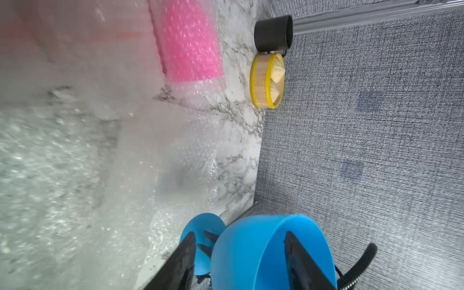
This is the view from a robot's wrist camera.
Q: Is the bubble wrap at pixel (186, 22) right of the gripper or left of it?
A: left
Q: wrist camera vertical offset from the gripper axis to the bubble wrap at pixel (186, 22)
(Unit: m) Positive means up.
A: 0.127
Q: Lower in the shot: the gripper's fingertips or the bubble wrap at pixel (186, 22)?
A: the gripper's fingertips
